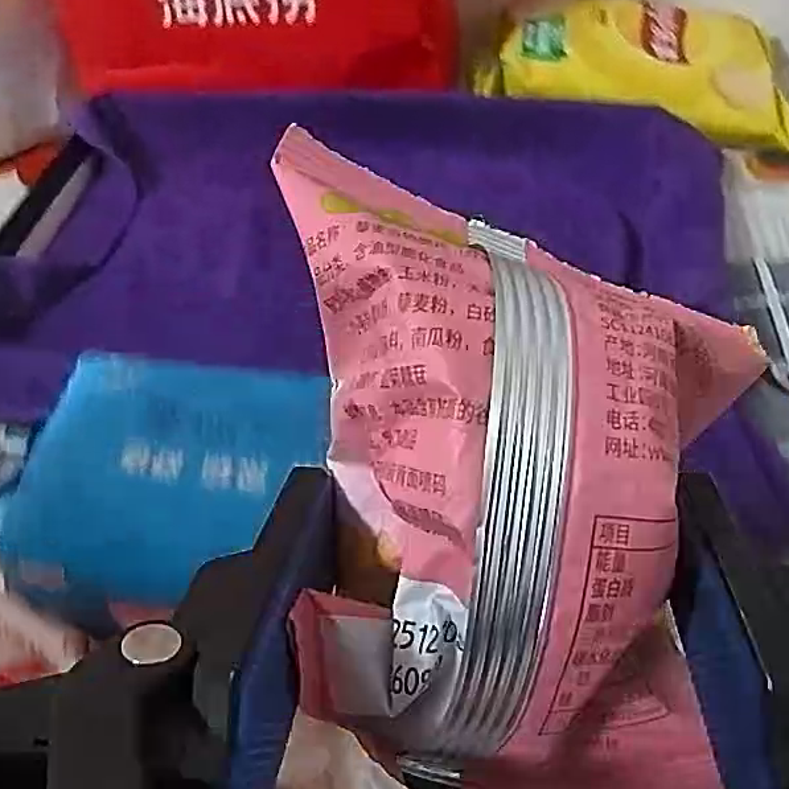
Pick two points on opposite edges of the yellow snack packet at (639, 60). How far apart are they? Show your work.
Physical span ≈ 16.6 cm
Edges: (503, 31), (781, 91)
Span in pixels = √((781 - 503)² + (91 - 31)²) = 284 px
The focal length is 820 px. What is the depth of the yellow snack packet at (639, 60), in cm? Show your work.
Depth = focal length × physical span / span in pixels = 820 × 16.6 / 284 = 47.9 cm
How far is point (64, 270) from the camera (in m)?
0.356
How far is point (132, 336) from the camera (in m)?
0.339
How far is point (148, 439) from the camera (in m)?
0.236
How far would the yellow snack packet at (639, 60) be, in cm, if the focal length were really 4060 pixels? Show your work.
Depth = focal length × physical span / span in pixels = 4060 × 16.6 / 284 = 237.3 cm
